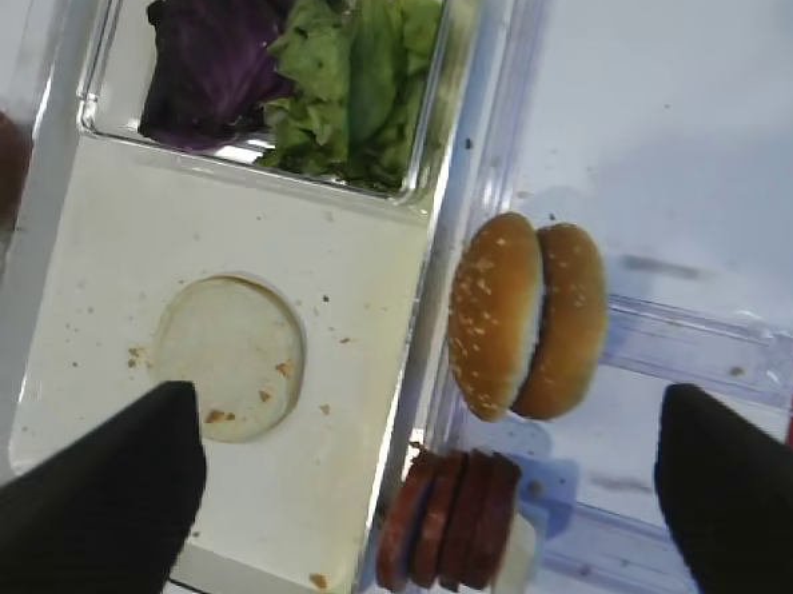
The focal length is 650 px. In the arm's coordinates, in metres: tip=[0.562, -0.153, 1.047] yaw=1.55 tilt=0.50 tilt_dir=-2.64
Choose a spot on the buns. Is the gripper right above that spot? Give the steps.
Buns: at (523, 317)
Where the gripper would land: (520, 356)
Gap right in the image ≈ 0.002 m
Gap up in the image ≈ 0.016 m
Image right, in the arm's axes = (cos(yaw), sin(yaw)) = (cos(1.55), sin(1.55)) = (0.021, 1.000)
Image up, in the arm's axes = (-sin(yaw), cos(yaw)) = (-1.000, 0.021)
Move = gap right × image right + gap up × image up = 0.002 × (0.021, 1.000) + 0.016 × (-1.000, 0.021) = (-0.016, 0.002) m
Target = tip + move = (0.562, -0.153) + (-0.016, 0.002) = (0.546, -0.151) m
Length of the move = √((-0.016)² + 0.002²) = 0.016 m
Lined up (within 0.02 m)? 0.016 < 0.02, so yes
